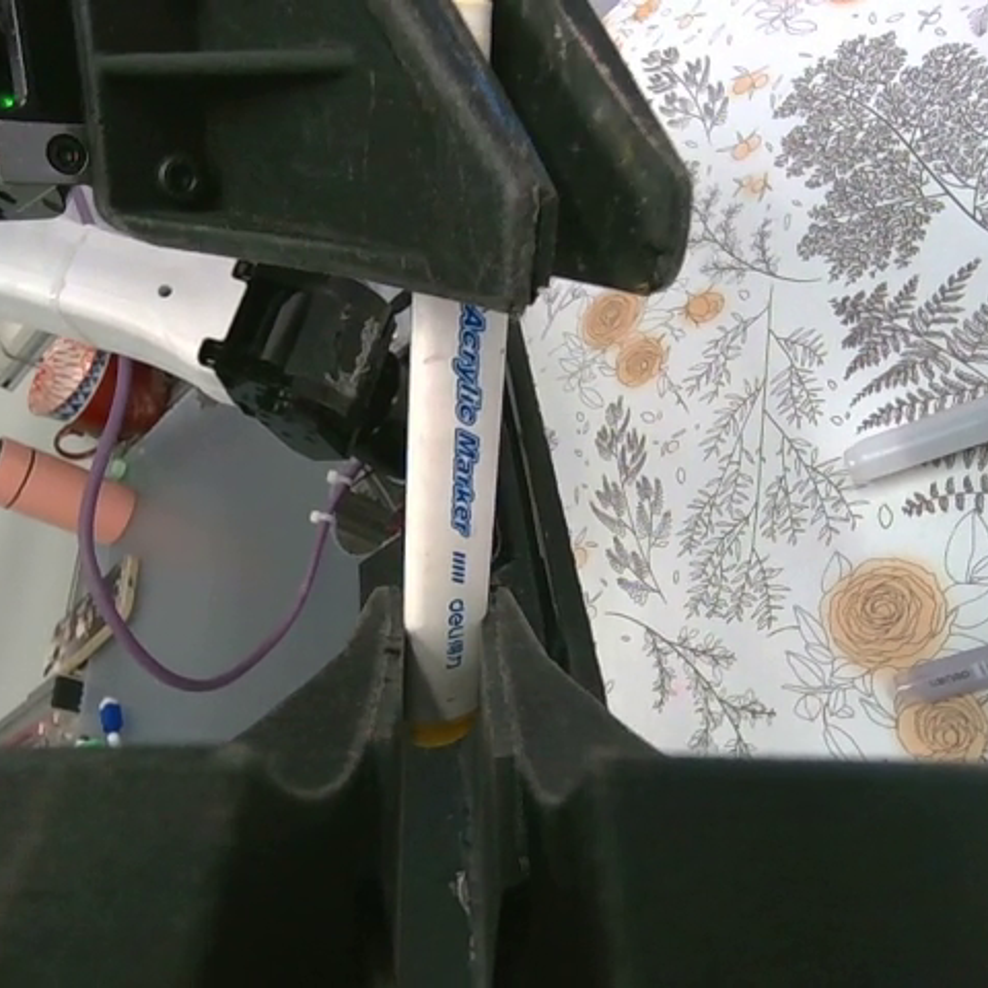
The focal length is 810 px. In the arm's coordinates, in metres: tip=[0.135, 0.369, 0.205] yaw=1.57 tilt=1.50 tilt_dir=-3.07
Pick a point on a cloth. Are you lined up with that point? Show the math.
Cloth: at (744, 443)
Going straight down, the gripper lands at: (835, 798)
Gap right in the picture: about 0.001 m
Gap up in the picture: about 0.144 m
Picture right, in the arm's axes = (cos(yaw), sin(yaw)) = (cos(1.57), sin(1.57)) = (0.001, 1.000)
Picture up, in the arm's axes = (-sin(yaw), cos(yaw)) = (-1.000, 0.001)
Move = gap right * picture right + gap up * picture up = 0.001 * (0.001, 1.000) + 0.144 * (-1.000, 0.001) = (-0.144, 0.001) m
Goal = tip + move = (0.135, 0.369) + (-0.144, 0.001) = (-0.009, 0.370) m
Distance to move = sqrt((-0.144)^2 + 0.001^2) = 0.144 m
Lined up (within 0.02 m)? 0.144 >= 0.02, so no
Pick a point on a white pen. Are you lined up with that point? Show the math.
White pen: at (451, 474)
Going straight down, the gripper lands at: (835, 798)
Gap right in the picture: about 0.027 m (measured in the arm's xy plane; from this camera angle, the point appears left of the landing spot)
Gap up in the picture: about 0.001 m
Picture right, in the arm's axes = (cos(yaw), sin(yaw)) = (cos(1.57), sin(1.57)) = (0.001, 1.000)
Picture up, in the arm's axes = (-sin(yaw), cos(yaw)) = (-1.000, 0.001)
Move = gap right * picture right + gap up * picture up = 0.027 * (0.001, 1.000) + 0.001 * (-1.000, 0.001) = (-0.001, 0.027) m
Goal = tip + move = (0.135, 0.369) + (-0.001, 0.027) = (0.134, 0.396) m
Distance to move = sqrt((-0.001)^2 + 0.027^2) = 0.027 m
Lined up (within 0.02 m)? 0.027 >= 0.02, so no
